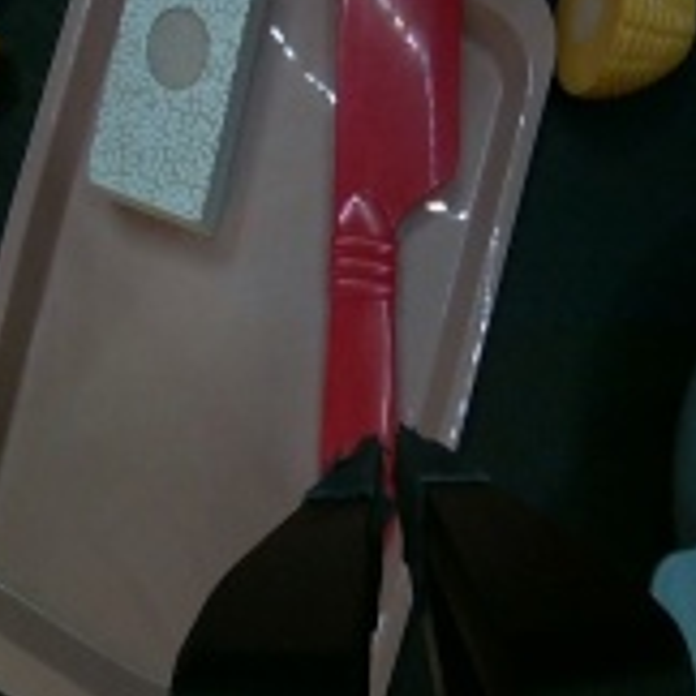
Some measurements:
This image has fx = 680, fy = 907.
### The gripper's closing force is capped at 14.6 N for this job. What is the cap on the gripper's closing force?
The closing force is capped at 14.6 N.

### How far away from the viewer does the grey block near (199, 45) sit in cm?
20.5 centimeters

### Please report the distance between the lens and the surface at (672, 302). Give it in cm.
22.4 centimeters

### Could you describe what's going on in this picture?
A dark gripper is closed around or just over the handle of a red toy-like knife lying on a pinkish tray. A pale, crackle-patterned block with a round spot also sits on the tray, and something yellow that looks like corn is at the upper right. The surface around the tray is dark, and part of a light blue object shows at the right edge.

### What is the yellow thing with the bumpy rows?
It looks like a piece of corn

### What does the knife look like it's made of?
Shiny plastic

